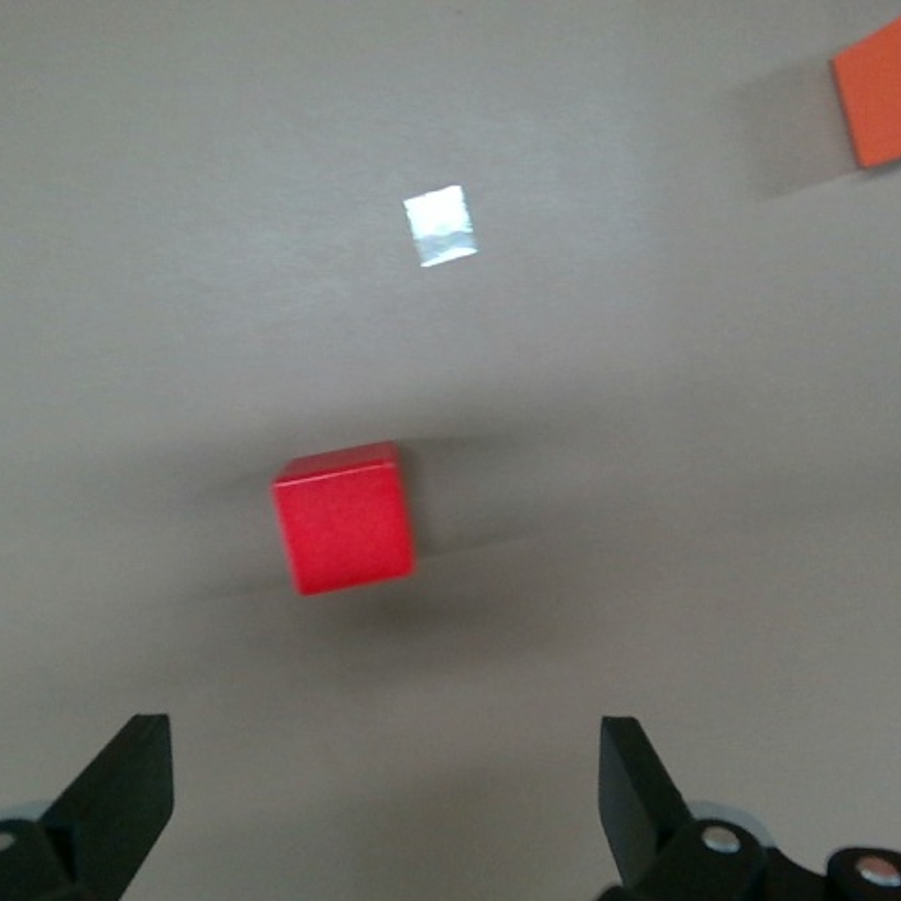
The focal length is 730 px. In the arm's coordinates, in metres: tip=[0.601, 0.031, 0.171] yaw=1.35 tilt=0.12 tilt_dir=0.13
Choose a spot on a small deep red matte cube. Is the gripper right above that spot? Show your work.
Small deep red matte cube: at (342, 505)
Spot straight below the gripper: (393, 548)
Gap right in the picture ≈ -0.019 m
Gap up in the picture ≈ 0.018 m
Picture right, in the arm's axes = (cos(yaw), sin(yaw)) = (cos(1.35), sin(1.35)) = (0.219, 0.976)
Picture up, in the arm's axes = (-sin(yaw), cos(yaw)) = (-0.976, 0.219)
Move = gap right × picture right + gap up × picture up = -0.019 × (0.219, 0.976) + 0.018 × (-0.976, 0.219) = (-0.022, -0.015) m
Target = tip + move = (0.601, 0.031) + (-0.022, -0.015) = (0.579, 0.016) m
Distance to move = √((-0.022)² + (-0.015)²) = 0.027 m
Lined up (within 0.02 m)? 0.027 ≥ 0.02, so no
